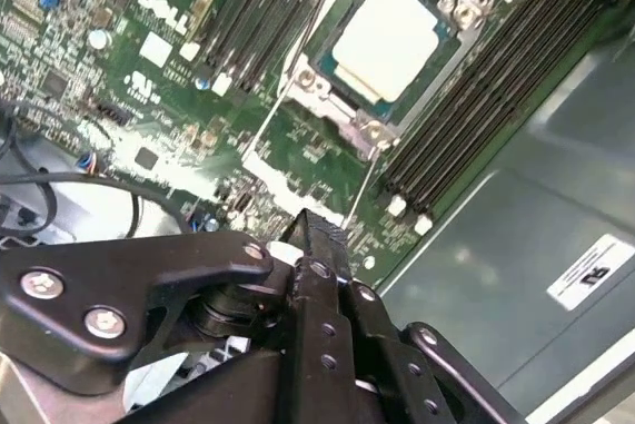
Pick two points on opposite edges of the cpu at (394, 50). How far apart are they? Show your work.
True size: about 4.3 cm
Edge pixels: (351, 20), (420, 69)
Apparent size = sqrt((420 - 351)^2 + (69 - 20)^2) = 85 px
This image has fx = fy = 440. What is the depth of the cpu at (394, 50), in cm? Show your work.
Depth = focal length * true size / apparent size = 440 * 4.3 / 85 = 22.3 cm
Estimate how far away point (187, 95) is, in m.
0.237
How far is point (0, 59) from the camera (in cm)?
22.6
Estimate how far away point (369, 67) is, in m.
0.226
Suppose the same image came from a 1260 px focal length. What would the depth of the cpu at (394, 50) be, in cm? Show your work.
Depth = focal length * true size / apparent size = 1260 * 4.3 / 85 = 63.7 cm
